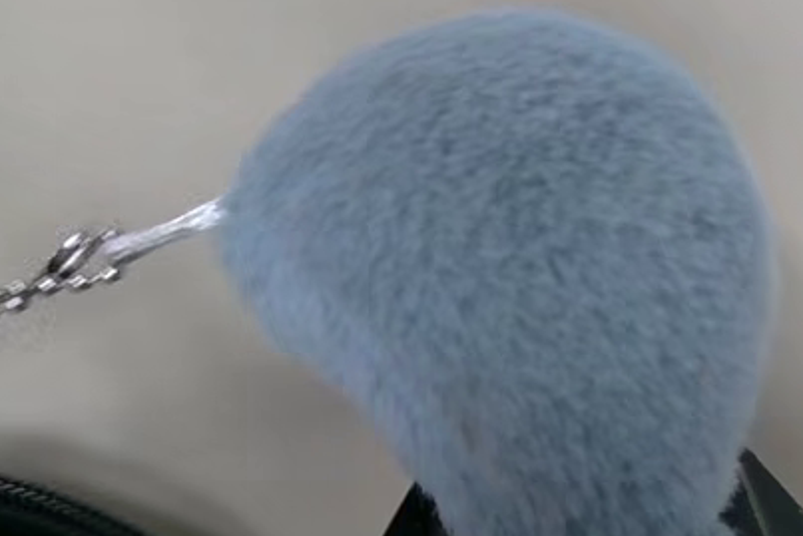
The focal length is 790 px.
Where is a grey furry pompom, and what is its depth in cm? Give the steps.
Position in the image: (505, 279)
Opposite edges: (418, 487), (772, 291)
Span in pixels = √((772 - 418)² + (487 - 291)²) = 405 px
Actual span ≈ 3.6 cm
Depth = focal length × actual span / span in pixels = 790 × 3.6 / 405 = 7.0 cm
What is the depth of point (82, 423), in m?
0.13
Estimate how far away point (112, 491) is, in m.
0.13
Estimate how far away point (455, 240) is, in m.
0.07
